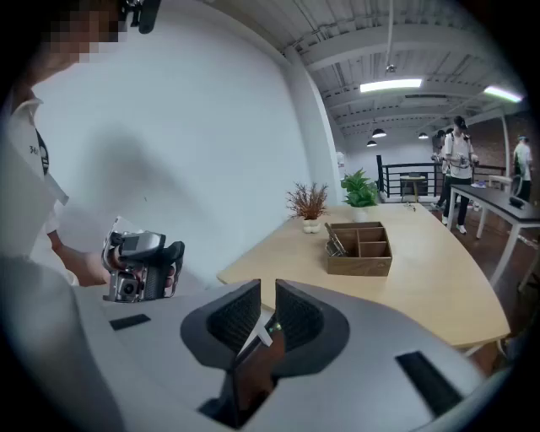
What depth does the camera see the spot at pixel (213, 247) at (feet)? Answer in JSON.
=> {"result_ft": 1.7}
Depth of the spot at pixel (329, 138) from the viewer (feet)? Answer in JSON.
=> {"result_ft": 4.4}
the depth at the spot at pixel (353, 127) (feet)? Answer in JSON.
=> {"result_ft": 11.3}
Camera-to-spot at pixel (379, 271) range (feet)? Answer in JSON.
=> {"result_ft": 0.9}
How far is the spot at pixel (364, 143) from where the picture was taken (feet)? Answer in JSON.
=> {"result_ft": 11.5}
